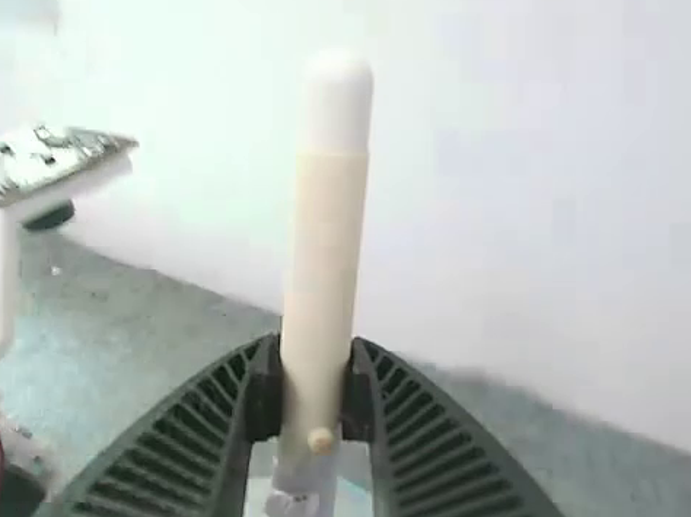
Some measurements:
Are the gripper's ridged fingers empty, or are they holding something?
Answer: Holding something
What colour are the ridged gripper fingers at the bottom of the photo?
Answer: The ridged gripper fingers are dark grey to black.
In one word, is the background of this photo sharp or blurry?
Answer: Blurry
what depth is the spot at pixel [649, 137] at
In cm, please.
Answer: 36.1 centimetres, roughly.
